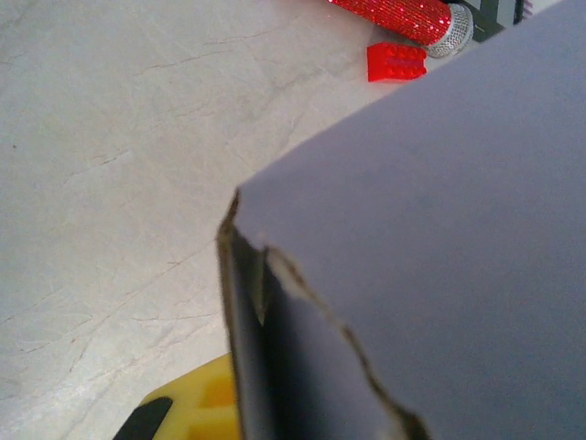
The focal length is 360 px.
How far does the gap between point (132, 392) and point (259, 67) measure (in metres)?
0.25

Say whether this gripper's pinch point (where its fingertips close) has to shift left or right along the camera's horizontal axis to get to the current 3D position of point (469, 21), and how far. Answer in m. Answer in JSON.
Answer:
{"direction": "right", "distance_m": 0.175}

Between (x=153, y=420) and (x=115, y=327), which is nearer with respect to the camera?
(x=153, y=420)

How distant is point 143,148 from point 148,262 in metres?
0.07

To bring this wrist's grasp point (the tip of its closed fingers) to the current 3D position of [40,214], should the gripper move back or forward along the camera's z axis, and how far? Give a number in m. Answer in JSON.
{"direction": "forward", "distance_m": 0.105}

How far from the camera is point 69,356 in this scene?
0.21m

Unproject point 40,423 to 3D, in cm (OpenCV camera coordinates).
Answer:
(-14.6, 11.9, 21.0)

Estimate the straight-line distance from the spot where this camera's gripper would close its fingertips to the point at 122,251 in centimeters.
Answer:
17.1

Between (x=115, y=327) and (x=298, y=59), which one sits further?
(x=298, y=59)

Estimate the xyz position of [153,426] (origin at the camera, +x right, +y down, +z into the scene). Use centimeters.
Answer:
(-2.2, 3.3, 5.7)

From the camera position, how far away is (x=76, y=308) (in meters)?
0.21

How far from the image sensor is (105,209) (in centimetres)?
21.7

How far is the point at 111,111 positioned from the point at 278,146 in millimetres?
124

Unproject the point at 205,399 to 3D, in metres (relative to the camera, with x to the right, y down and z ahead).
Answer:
(-0.016, 0.034, 0.068)

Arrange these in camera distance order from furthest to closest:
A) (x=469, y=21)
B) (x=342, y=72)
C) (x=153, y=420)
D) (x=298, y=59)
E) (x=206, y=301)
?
(x=469, y=21) → (x=342, y=72) → (x=298, y=59) → (x=206, y=301) → (x=153, y=420)

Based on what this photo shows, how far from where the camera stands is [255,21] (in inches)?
10.37

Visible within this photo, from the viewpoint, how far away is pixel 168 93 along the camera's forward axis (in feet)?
0.76

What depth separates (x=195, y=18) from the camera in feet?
0.78

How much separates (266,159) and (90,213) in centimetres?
13.1

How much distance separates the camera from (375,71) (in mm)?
334

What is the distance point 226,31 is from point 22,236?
183 millimetres

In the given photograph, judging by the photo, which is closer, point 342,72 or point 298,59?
point 298,59

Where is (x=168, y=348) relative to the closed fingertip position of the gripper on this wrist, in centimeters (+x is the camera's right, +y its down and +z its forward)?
(-8.5, 5.5, 16.0)

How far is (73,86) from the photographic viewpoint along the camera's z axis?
0.20 meters

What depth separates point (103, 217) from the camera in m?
0.22

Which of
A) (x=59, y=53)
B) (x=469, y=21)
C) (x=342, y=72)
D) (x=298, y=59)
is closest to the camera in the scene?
(x=59, y=53)

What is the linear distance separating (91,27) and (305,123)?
16.4 centimetres
